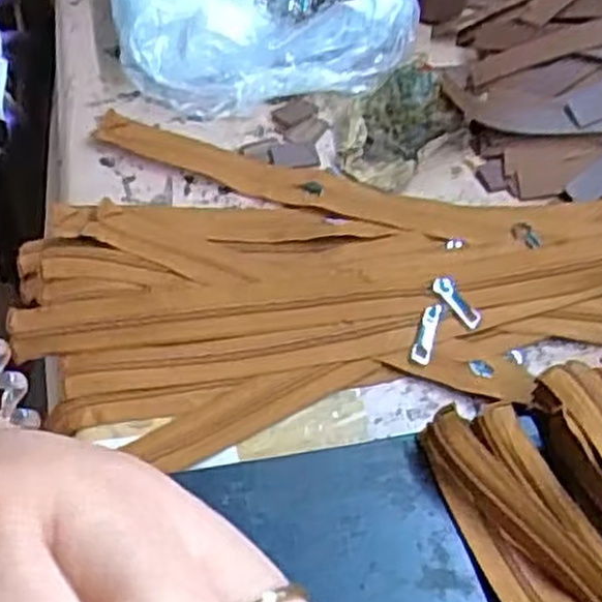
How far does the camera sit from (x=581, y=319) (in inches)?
19.01

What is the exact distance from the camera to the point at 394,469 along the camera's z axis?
15.79 inches

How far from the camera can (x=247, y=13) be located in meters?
0.564

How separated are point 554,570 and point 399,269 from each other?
190 millimetres

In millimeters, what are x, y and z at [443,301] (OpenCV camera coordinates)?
(79, 1, 470)

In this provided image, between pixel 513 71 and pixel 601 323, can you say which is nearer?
pixel 601 323

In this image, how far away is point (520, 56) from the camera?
588 millimetres

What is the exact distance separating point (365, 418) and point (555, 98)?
10.38 inches

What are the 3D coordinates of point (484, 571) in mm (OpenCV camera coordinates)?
(83, 122, 372)

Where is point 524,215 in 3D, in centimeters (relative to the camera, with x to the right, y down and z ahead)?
(13.6, -5.1, 52.2)

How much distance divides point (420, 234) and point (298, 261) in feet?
0.255

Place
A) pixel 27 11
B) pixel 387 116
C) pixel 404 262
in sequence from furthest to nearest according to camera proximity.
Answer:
pixel 27 11 → pixel 387 116 → pixel 404 262

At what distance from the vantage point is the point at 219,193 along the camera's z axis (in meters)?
0.530

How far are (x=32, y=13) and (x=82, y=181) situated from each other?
1.182 feet

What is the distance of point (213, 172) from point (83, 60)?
147 millimetres

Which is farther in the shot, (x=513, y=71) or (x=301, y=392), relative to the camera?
(x=513, y=71)

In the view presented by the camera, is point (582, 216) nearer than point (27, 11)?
Yes

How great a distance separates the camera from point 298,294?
0.471 meters

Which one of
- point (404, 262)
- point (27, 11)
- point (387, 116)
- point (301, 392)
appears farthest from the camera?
point (27, 11)

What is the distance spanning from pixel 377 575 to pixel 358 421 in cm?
9.5

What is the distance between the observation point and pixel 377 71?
1.974 feet

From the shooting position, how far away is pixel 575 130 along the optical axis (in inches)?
21.79

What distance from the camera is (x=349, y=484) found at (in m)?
0.393
